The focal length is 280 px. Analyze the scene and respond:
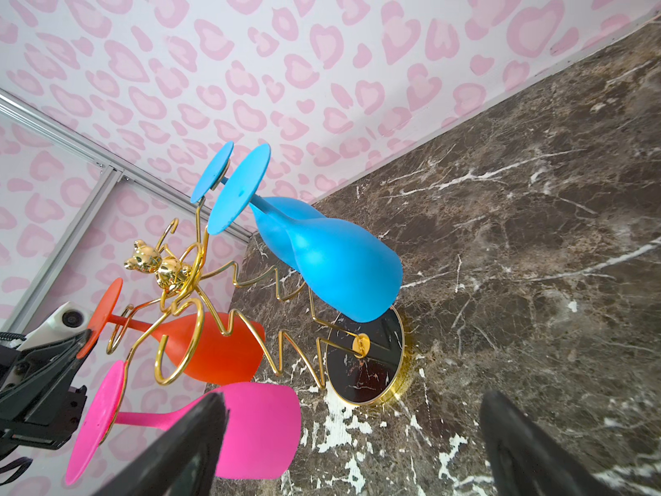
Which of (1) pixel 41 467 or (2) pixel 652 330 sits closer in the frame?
(2) pixel 652 330

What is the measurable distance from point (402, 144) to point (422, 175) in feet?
0.368

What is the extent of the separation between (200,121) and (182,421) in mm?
695

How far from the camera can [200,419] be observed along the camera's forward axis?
0.083 m

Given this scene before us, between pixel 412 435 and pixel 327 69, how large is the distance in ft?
1.835

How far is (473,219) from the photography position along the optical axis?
402 millimetres

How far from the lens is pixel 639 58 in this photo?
1.075 ft

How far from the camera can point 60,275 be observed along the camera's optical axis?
67.8 centimetres

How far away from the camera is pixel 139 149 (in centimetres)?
75.4

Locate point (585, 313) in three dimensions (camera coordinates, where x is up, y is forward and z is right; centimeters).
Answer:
(-6.3, 26.8, 26.5)

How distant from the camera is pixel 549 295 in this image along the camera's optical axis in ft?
0.972

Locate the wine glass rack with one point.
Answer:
(166, 271)

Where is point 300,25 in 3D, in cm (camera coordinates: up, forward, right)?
(33.9, 45.8, -4.7)

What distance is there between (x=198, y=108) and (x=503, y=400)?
2.356ft

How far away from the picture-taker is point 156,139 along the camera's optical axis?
2.349 feet

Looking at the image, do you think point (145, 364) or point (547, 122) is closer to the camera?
point (547, 122)

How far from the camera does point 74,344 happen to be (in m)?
0.288

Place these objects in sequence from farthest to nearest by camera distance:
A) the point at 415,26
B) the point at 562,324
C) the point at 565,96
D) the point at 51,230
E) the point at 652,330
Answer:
1. the point at 51,230
2. the point at 415,26
3. the point at 565,96
4. the point at 562,324
5. the point at 652,330
